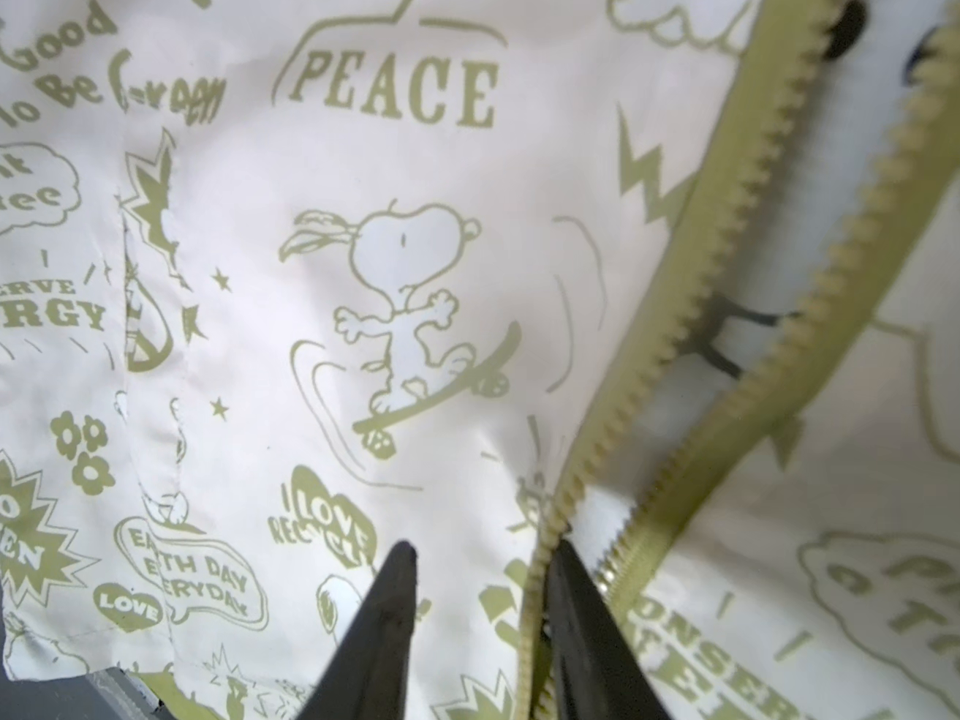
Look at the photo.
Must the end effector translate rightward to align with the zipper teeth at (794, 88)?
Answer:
yes
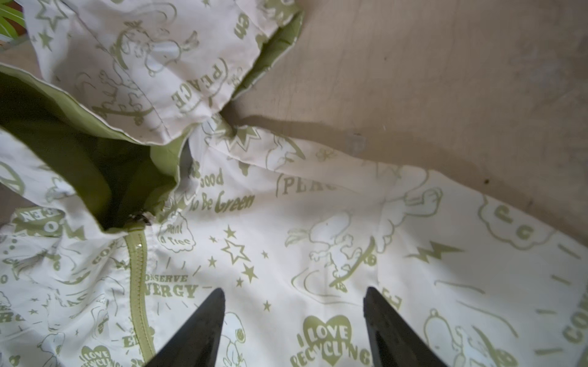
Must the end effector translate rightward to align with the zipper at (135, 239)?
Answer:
no
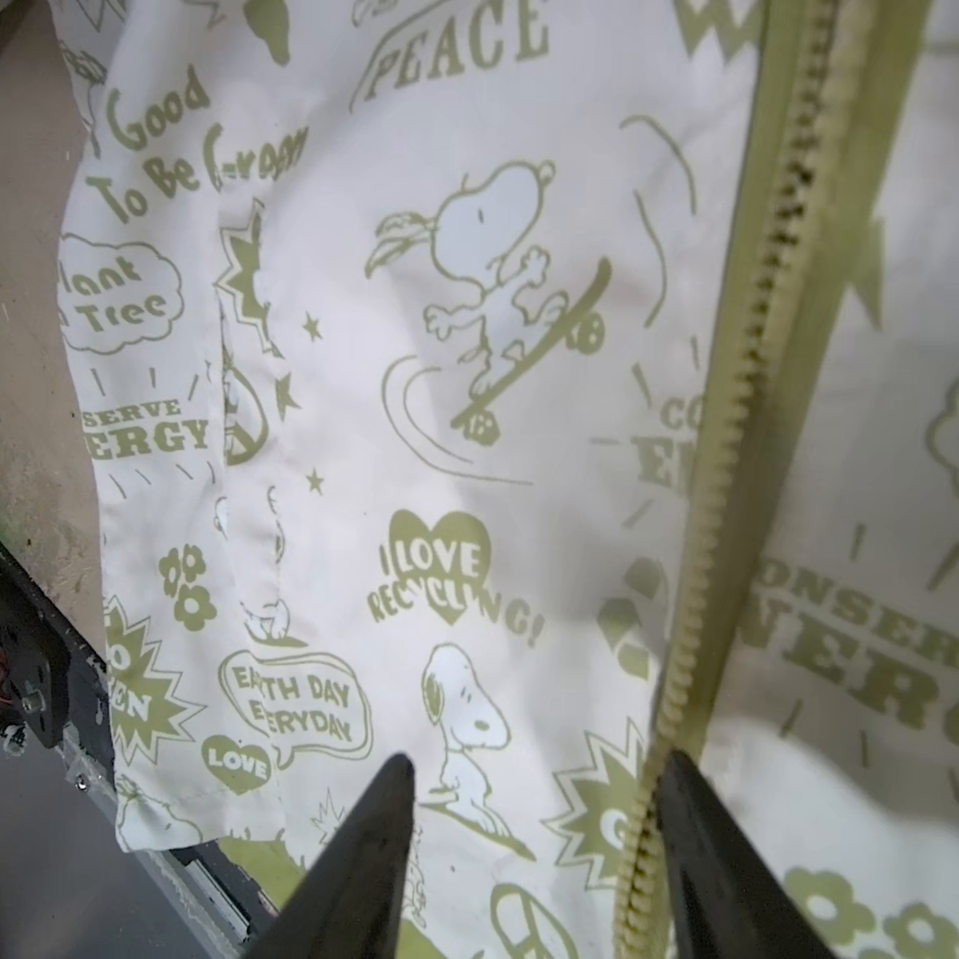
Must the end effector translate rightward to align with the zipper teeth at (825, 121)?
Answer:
yes
